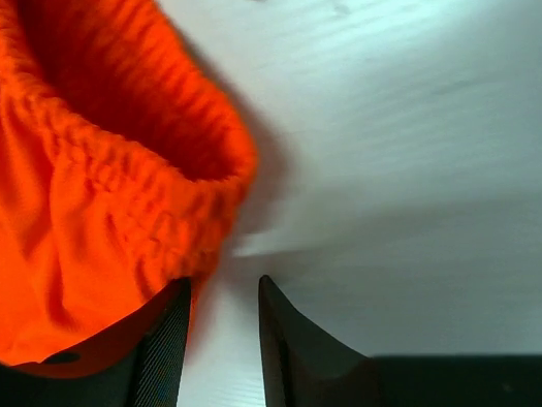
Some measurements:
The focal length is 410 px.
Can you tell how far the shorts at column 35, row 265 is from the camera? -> approx. 7.4 inches
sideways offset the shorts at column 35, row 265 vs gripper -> 3.5 inches left
